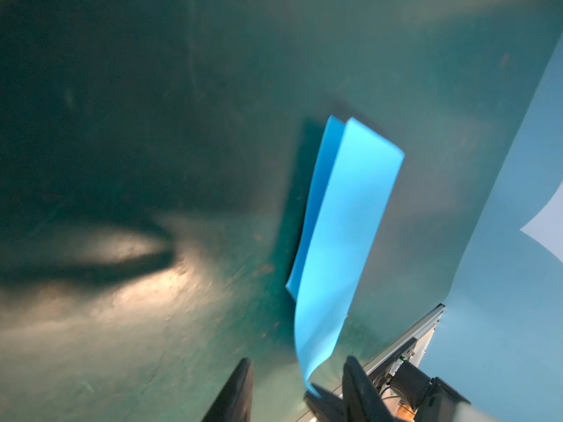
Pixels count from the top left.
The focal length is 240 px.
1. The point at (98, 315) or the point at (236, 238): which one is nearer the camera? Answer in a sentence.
Measured from the camera, the closer of the point at (98, 315) and the point at (236, 238) is the point at (98, 315).
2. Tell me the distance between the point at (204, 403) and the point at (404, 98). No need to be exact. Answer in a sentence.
The Euclidean distance from the point at (204, 403) to the point at (404, 98) measures 25 centimeters.
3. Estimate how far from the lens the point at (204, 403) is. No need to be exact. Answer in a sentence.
In camera coordinates, the point at (204, 403) has a depth of 15 centimeters.
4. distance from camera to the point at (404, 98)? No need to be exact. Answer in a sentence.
The picture puts the point at (404, 98) at a depth of 18 centimeters.
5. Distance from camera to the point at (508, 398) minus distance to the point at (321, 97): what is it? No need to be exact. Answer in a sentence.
With the point at (321, 97) set to zero depth, the point at (508, 398) sits at 40 centimeters.
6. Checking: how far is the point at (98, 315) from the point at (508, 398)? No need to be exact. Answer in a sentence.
The segment joining the point at (98, 315) and the point at (508, 398) has a length of 88 centimeters.
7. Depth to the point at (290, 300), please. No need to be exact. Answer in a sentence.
Seen from the camera, the point at (290, 300) lies at a depth of 18 centimeters.
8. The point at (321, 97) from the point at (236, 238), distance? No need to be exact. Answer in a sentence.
A string stretched from the point at (321, 97) to the point at (236, 238) would measure 9 centimeters.
